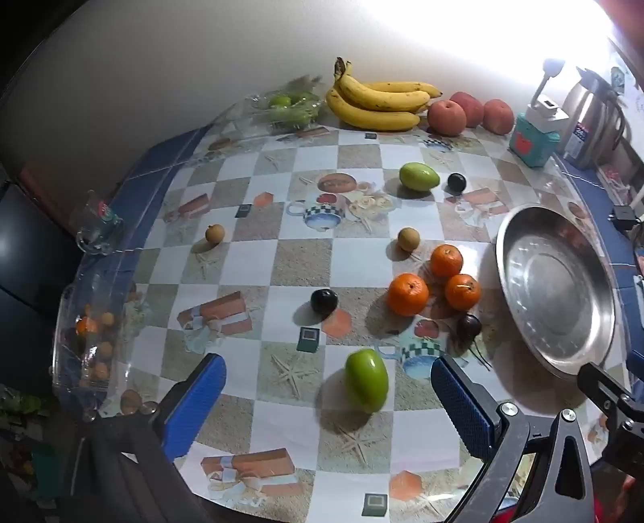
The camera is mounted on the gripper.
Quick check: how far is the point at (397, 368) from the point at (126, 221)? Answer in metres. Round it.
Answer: approximately 0.55 m
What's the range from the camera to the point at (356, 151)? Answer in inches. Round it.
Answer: approximately 14 in
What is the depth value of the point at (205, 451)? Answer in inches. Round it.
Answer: approximately 8 in
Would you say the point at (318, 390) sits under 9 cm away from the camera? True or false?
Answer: false
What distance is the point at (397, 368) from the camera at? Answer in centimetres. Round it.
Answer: approximately 22 cm
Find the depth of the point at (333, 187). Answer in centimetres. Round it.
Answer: approximately 32 cm
